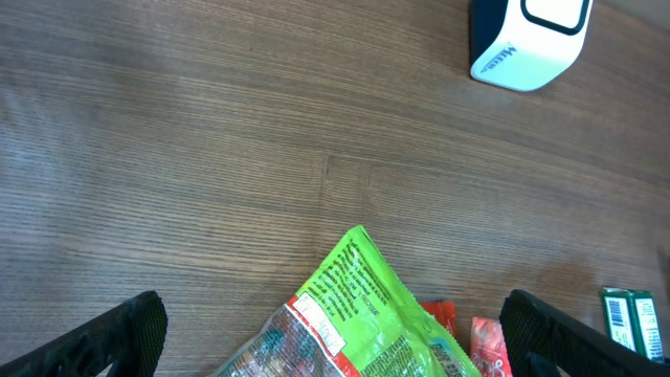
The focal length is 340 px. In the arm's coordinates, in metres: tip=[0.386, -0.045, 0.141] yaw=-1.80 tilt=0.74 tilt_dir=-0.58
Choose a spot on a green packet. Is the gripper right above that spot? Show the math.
Green packet: at (352, 329)
Where the gripper would land: (268, 285)
Gap right in the picture ≈ 0.054 m
Gap up in the picture ≈ -0.028 m
Picture right, in the arm's axes = (cos(yaw), sin(yaw)) = (cos(-1.80), sin(-1.80)) = (-0.227, -0.974)
Picture up, in the arm's axes = (-sin(yaw), cos(yaw)) = (0.974, -0.227)
Move = gap right * picture right + gap up * picture up = 0.054 * (-0.227, -0.974) + (-0.028) * (0.974, -0.227) = (-0.040, -0.046) m
New position = tip + move = (0.386, -0.045) + (-0.040, -0.046) = (0.346, -0.091) m
Length of the move = sqrt((-0.040)^2 + (-0.046)^2) = 0.061 m
Lined up (within 0.02 m)? 0.061 >= 0.02, so no
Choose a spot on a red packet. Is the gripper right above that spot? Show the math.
Red packet: at (445, 313)
Where the gripper would land: (268, 285)
Gap right in the picture ≈ 0.141 m
Gap up in the picture ≈ -0.023 m
Picture right, in the arm's axes = (cos(yaw), sin(yaw)) = (cos(-1.80), sin(-1.80)) = (-0.227, -0.974)
Picture up, in the arm's axes = (-sin(yaw), cos(yaw)) = (0.974, -0.227)
Move = gap right * picture right + gap up * picture up = 0.141 * (-0.227, -0.974) + (-0.023) * (0.974, -0.227) = (-0.054, -0.132) m
New position = tip + move = (0.386, -0.045) + (-0.054, -0.132) = (0.332, -0.177) m
Length of the move = sqrt((-0.054)^2 + (-0.132)^2) = 0.143 m
Lined up (within 0.02 m)? 0.143 >= 0.02, so no
